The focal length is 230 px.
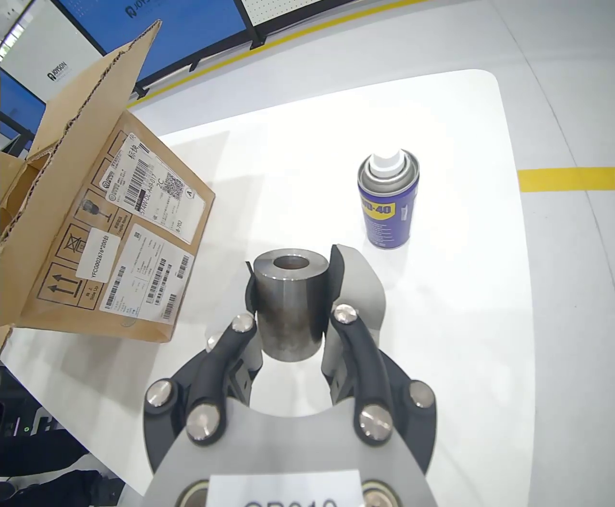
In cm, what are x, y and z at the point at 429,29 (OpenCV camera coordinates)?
(76.2, -133.7, 125.2)

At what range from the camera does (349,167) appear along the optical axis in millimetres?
298

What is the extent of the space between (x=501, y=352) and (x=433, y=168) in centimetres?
19.1

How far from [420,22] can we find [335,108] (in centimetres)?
168.2

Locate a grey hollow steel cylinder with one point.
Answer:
(289, 308)

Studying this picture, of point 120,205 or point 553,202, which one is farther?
point 553,202

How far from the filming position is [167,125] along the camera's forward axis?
1.90 metres

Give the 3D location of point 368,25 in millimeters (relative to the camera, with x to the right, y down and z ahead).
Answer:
(454, -1551, 1458)

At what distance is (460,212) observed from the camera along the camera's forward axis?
22.7 cm

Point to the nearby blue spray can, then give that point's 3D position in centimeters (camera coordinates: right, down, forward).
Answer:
(389, 202), at (6.6, -3.7, 17.3)

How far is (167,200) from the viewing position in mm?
301

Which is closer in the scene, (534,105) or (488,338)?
(488,338)

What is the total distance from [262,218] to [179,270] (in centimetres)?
13.1

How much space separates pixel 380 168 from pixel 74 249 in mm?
273

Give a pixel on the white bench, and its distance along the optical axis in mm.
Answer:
[456, 337], 191 mm

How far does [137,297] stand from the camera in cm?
25.8

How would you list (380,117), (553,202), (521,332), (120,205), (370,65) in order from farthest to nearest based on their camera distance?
(370,65)
(553,202)
(380,117)
(120,205)
(521,332)

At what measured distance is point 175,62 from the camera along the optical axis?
2.13m

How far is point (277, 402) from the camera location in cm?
22.4

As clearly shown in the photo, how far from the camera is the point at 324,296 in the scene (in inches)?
3.97
